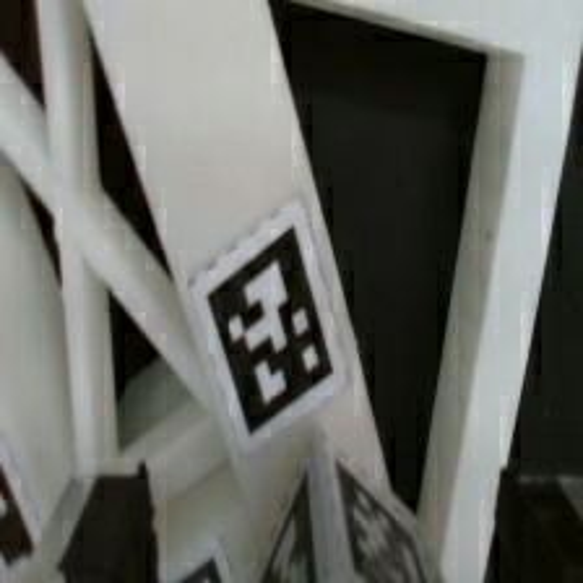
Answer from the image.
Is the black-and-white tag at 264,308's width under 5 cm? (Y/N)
Y

